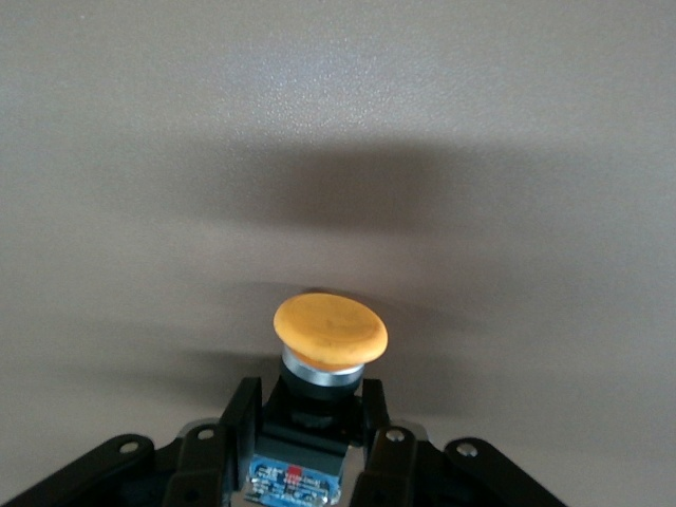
Query: What's the distance to the orange-yellow cap near (330, 330) from the camera position, in metres?
Result: 0.131m
Query: What's the distance to the point at (295, 399) from the camera position, in metres?
Result: 0.136m
Query: What's the distance to the point at (552, 167) from the camera position, in metres?
Result: 0.143m
